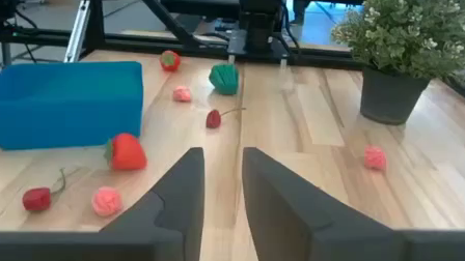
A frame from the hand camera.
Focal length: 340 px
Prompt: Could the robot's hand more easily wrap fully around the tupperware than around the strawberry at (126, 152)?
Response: no

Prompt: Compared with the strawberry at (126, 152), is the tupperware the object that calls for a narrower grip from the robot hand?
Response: no

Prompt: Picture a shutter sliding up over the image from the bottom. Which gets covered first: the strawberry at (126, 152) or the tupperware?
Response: the strawberry

